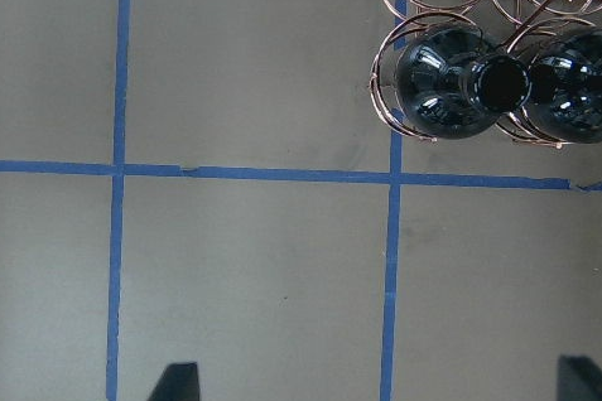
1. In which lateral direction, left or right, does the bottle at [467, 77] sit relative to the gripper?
right
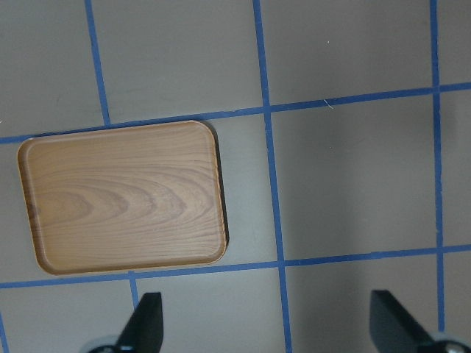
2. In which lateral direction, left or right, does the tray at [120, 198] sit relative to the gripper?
left
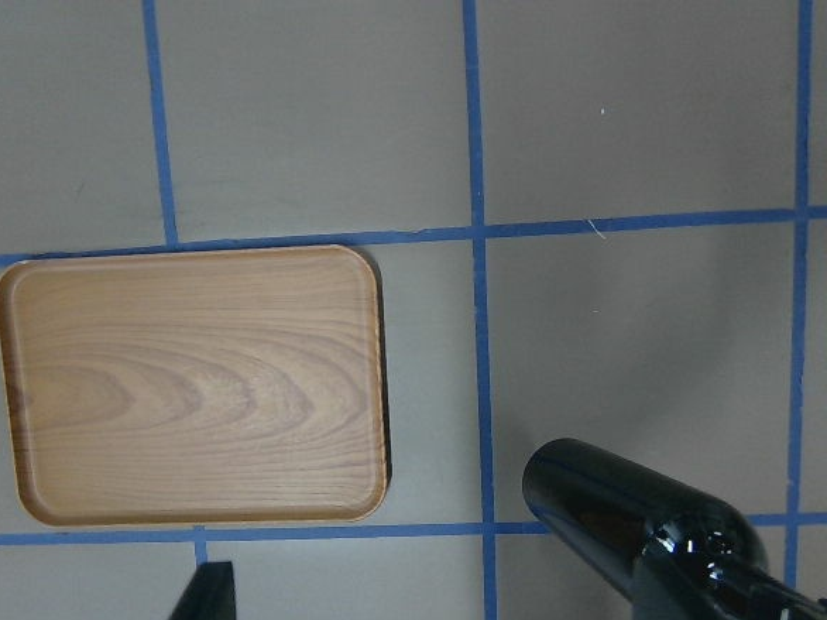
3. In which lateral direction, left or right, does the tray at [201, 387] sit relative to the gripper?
left
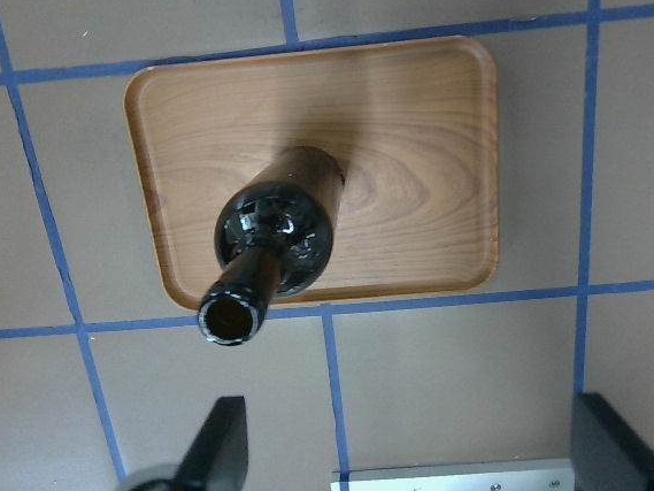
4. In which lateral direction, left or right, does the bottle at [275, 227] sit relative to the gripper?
left
